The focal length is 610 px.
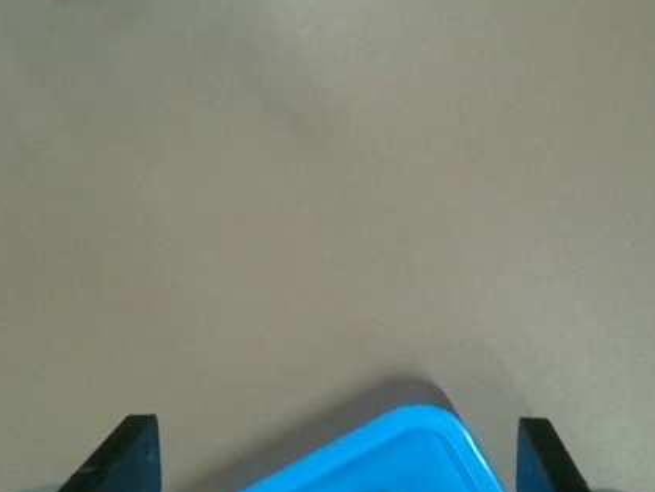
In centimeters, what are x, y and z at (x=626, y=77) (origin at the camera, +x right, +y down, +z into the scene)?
(19.5, -11.0, 37.7)

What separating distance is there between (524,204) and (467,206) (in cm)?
3.8

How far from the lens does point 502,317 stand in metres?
0.406

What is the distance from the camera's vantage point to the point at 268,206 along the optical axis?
415 mm

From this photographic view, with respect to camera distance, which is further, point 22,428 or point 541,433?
point 22,428

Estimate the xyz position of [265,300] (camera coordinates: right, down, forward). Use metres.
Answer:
(-0.041, 0.037, 0.423)

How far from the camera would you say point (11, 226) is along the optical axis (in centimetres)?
43.7

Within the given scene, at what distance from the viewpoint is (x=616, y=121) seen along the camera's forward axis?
1.252ft

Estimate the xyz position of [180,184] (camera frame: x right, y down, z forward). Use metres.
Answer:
(-0.098, -0.042, 0.420)

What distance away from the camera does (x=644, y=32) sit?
372 mm

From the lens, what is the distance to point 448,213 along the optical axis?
15.82 inches

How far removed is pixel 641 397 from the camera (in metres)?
0.402

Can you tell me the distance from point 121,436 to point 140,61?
327mm

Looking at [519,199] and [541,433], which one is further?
[519,199]

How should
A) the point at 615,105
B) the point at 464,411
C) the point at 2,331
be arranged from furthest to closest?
the point at 2,331 > the point at 464,411 > the point at 615,105

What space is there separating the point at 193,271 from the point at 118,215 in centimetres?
6.4

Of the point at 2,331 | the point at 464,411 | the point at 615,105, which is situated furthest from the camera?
the point at 2,331

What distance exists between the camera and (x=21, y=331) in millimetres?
446

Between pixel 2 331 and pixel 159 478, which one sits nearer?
pixel 159 478

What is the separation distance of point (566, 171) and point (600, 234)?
4.8 centimetres

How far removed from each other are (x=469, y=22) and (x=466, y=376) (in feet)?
0.780

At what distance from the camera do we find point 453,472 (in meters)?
0.422

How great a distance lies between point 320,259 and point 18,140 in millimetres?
223
